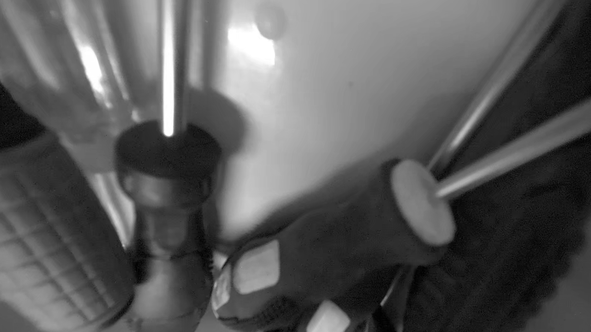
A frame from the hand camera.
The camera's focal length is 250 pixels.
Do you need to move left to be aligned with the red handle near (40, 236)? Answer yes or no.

Yes

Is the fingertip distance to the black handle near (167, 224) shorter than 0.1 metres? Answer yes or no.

Yes

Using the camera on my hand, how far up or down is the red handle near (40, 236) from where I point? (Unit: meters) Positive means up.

0.056

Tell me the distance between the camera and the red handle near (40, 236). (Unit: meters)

0.052

